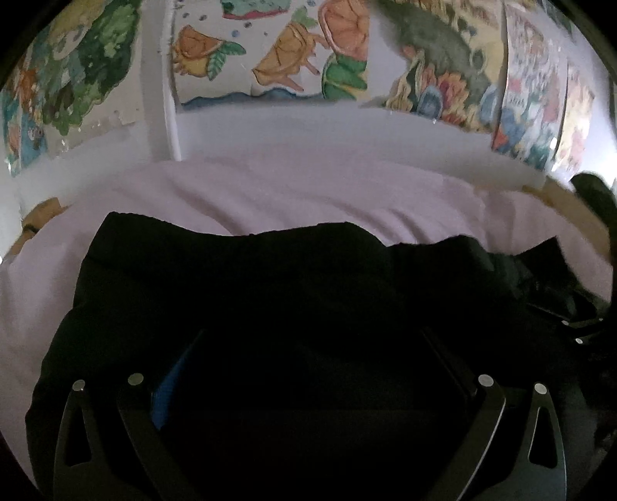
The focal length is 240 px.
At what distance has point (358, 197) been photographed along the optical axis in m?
0.224

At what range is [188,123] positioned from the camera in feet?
0.825

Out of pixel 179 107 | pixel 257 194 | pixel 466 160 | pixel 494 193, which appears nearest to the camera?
pixel 257 194

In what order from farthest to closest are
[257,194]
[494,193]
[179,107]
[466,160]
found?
[466,160] > [494,193] > [179,107] > [257,194]

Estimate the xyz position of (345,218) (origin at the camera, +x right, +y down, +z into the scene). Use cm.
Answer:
(3.1, -3.5, 19.7)

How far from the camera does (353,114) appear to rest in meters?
0.279

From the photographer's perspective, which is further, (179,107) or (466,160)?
(466,160)

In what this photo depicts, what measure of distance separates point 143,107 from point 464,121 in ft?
1.646

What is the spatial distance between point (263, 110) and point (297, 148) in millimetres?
72

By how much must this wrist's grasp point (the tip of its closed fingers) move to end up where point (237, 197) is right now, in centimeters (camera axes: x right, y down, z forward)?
(-6.1, -8.8, 6.1)

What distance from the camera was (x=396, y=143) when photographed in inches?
12.42

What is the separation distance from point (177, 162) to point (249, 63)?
6.03 inches

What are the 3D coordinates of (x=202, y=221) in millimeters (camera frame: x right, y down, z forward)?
(-80, -29, 164)

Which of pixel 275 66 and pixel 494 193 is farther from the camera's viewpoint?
pixel 494 193

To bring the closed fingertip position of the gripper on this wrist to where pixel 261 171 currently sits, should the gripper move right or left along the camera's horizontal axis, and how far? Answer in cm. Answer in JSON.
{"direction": "left", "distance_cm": 5.0}

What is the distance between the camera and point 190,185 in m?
0.197

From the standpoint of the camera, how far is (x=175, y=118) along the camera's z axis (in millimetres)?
241

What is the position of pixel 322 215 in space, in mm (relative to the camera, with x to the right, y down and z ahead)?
(11, -37, 195)

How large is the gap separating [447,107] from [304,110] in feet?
0.766

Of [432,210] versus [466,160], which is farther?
[466,160]

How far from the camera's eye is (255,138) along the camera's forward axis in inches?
11.31

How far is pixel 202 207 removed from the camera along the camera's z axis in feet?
0.576

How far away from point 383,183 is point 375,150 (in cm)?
10.3

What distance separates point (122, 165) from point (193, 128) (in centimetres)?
14.0

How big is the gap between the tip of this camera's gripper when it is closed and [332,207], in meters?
0.111

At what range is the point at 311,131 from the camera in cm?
29.1
